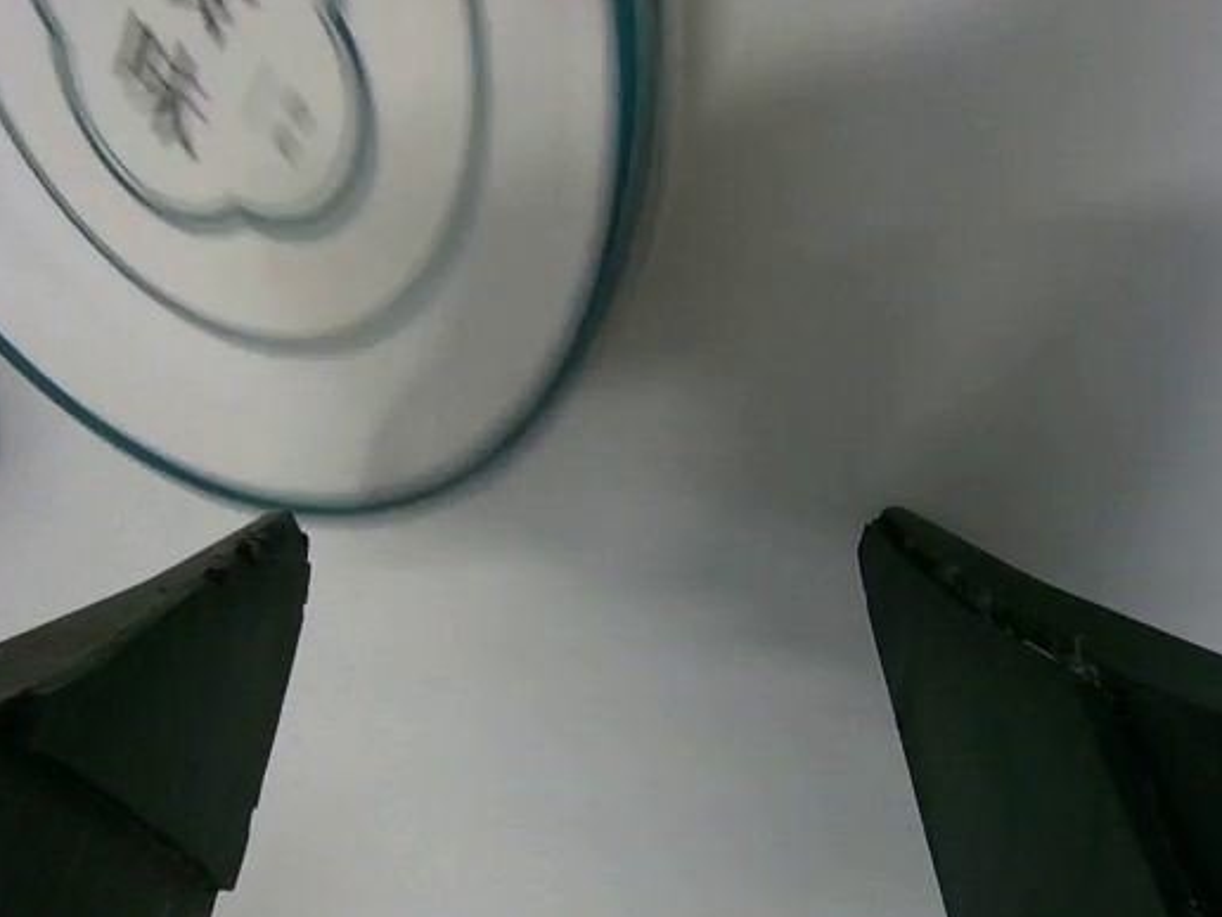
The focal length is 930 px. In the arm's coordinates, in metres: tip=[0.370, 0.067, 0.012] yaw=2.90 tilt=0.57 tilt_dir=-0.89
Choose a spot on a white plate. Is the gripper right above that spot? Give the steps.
White plate: pixel (259, 122)
Where the gripper would land: (632, 463)
Offset right in the picture ≈ -0.074 m
Offset up in the picture ≈ 0.054 m
Picture right, in the arm's axes = (cos(yaw), sin(yaw)) = (cos(2.90), sin(2.90)) = (-0.971, 0.239)
Picture up, in the arm's axes = (-sin(yaw), cos(yaw)) = (-0.239, -0.971)
Move = offset right × picture right + offset up × picture up = -0.074 × (-0.971, 0.239) + 0.054 × (-0.239, -0.971) = (0.059, -0.070) m
New position = tip + move = (0.370, 0.067) + (0.059, -0.070) = (0.429, -0.003) m
Distance to move = √(0.059² + (-0.070)²) = 0.092 m
Lined up (within 0.02 m)? 0.092 ≥ 0.02, so no
